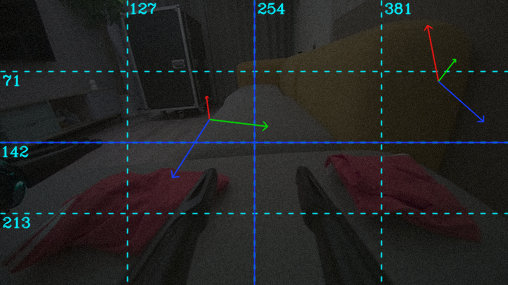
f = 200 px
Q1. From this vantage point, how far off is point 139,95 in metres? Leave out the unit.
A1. 3.57

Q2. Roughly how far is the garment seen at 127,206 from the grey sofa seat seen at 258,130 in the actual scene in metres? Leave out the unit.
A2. 0.55

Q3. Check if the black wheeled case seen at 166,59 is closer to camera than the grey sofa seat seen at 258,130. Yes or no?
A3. No

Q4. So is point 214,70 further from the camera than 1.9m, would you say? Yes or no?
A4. Yes

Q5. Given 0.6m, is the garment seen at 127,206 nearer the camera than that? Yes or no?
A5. Yes

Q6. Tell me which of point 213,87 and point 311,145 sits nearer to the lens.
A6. point 311,145

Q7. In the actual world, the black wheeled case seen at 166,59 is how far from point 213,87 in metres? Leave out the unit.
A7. 1.22

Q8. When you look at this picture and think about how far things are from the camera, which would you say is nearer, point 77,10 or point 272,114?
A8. point 272,114

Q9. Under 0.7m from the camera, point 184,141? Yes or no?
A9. No

